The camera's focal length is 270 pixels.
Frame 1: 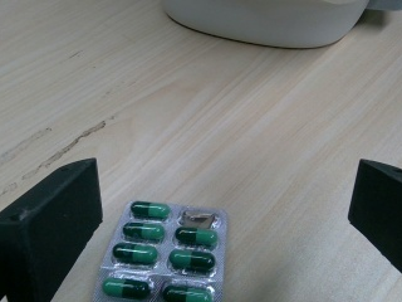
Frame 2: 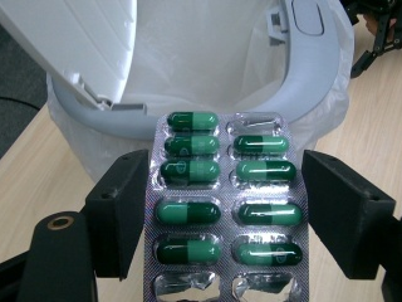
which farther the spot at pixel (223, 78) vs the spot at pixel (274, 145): the spot at pixel (223, 78)
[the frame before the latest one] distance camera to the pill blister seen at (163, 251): 0.131 m
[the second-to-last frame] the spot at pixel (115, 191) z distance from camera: 0.159 m
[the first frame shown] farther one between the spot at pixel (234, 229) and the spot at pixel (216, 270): the spot at pixel (234, 229)
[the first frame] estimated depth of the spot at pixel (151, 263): 0.125 m
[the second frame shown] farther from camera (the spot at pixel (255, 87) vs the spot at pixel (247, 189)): the spot at pixel (255, 87)
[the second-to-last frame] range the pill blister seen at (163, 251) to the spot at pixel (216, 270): 0.027 m
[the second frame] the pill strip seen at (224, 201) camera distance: 0.085 m
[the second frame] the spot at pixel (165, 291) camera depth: 0.078 m
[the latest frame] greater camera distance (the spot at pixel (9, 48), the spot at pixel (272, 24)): the spot at pixel (9, 48)
